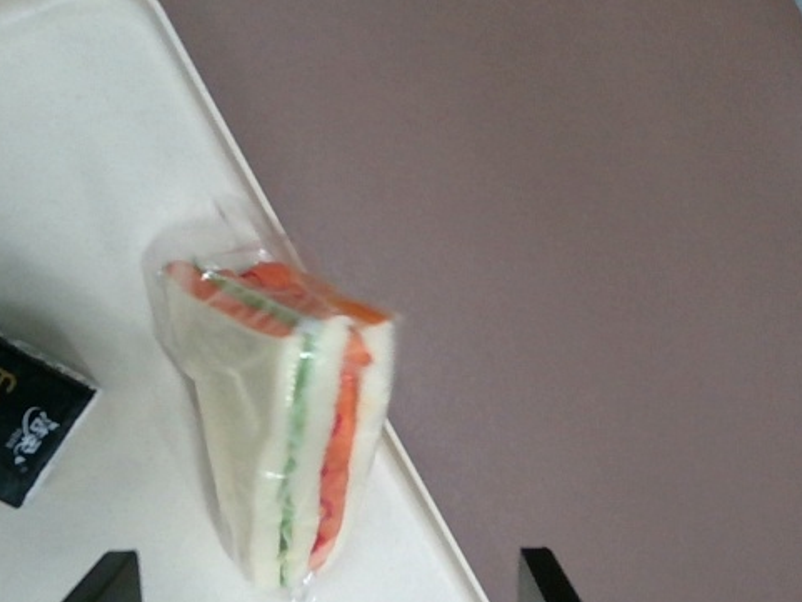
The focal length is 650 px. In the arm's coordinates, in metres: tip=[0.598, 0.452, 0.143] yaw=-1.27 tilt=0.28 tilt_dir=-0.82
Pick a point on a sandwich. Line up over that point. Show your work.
Sandwich: pixel (284, 427)
Where the gripper would land: (295, 480)
Gap right in the picture ≈ -0.006 m
Gap up in the picture ≈ 0.022 m
Picture right, in the arm's axes = (cos(yaw), sin(yaw)) = (cos(-1.27), sin(-1.27)) = (0.296, -0.955)
Picture up, in the arm's axes = (-sin(yaw), cos(yaw)) = (0.955, 0.296)
Move = gap right * picture right + gap up * picture up = -0.006 * (0.296, -0.955) + 0.022 * (0.955, 0.296) = (0.019, 0.012) m
New position = tip + move = (0.598, 0.452) + (0.019, 0.012) = (0.617, 0.464) m
Length of the move = sqrt(0.019^2 + 0.012^2) = 0.022 m
Lined up already (within 0.02 m)? 0.022 >= 0.02, so no
